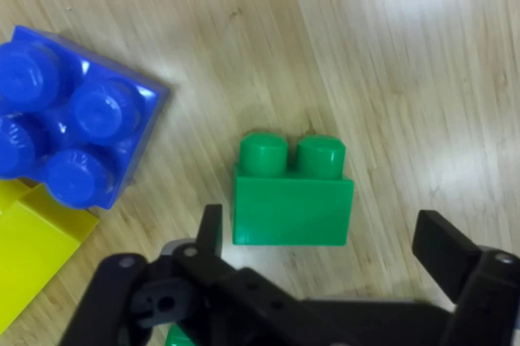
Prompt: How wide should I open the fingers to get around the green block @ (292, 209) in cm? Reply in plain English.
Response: Around 6.2 cm across.

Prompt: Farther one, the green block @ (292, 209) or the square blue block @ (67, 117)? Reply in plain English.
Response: Farther: the green block

